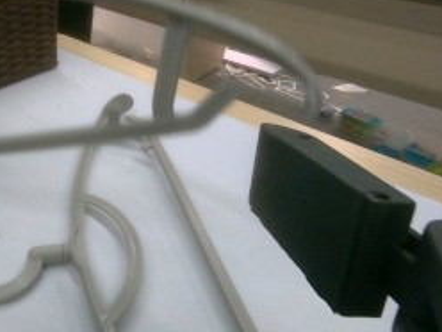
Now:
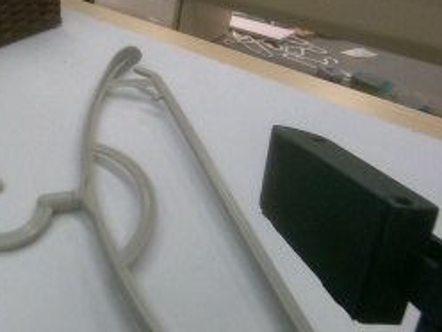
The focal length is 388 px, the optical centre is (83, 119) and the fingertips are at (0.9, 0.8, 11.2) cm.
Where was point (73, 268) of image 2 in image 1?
[61, 325]
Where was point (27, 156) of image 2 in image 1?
[20, 205]
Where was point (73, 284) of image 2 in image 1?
out of view
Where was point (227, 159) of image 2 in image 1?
[212, 212]
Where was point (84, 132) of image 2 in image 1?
[76, 182]
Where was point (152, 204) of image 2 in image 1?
[138, 258]
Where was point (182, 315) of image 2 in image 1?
out of view
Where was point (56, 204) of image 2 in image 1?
[46, 257]
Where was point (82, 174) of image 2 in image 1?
[73, 225]
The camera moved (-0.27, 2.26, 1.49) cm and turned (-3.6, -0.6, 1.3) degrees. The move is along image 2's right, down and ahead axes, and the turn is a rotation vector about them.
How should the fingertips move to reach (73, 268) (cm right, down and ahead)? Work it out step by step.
Match in image 1: (61, 325)
Lens distortion: small
Without the rotation = (61, 325) rotated by (3.6, 0.6, -1.3) degrees = (70, 295)
Disparity in y = 295 - 268 = 27 px
Pixels from centre = 295 - 119 = 176 px
Depth = (focal length * move down - pixels from centre * move ahead) / disparity = (388 * 2.26 - 176 * 1.49) / 27 = (876.88 - 262.24) / 27 = 614.64 / 27 = 22.8 cm
Right of the camera = (x - centre x) * depth / focal length = (73 - 83) * 22.8 / 388 = -0.6 cm
Down from the camera = (y - centre y) * depth / focal length = (268 - 119) * 22.8 / 388 = 8.8 cm
Offset = (right, down, depth) - fingertips = (-0.6, 8.8, 22.8) - (0.9, 0.8, 11.2) = (-1.5, 8.0, 11.6) cm
Between the fingers? no
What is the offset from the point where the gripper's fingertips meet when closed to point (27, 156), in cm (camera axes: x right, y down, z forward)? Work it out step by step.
Match in image 1: (20, 205)
Lens distortion: small
Without the rotation = (20, 205) rotated by (3.6, 0.6, -1.3) degrees = (27, 181)
Disparity in y = 181 - 156 = 25 px
Pixels from centre = 181 - 119 = 62 px
Depth = (focal length * move down - pixels from centre * move ahead) / disparity = (388 * 2.26 - 62 * 1.49) / 25 = (876.88 - 92.38) / 25 = 784.5 / 25 = 31.4 cm
Right of the camera = (x - centre x) * depth / focal length = (27 - 83) * 31.4 / 388 = -4.5 cm
Down from the camera = (y - centre y) * depth / focal length = (156 - 119) * 31.4 / 388 = 3.0 cm
Offset = (right, down, depth) - fingertips = (-4.5, 3.0, 31.4) - (0.9, 0.8, 11.2) = (-5.4, 2.2, 20.2) cm
Between the fingers? no
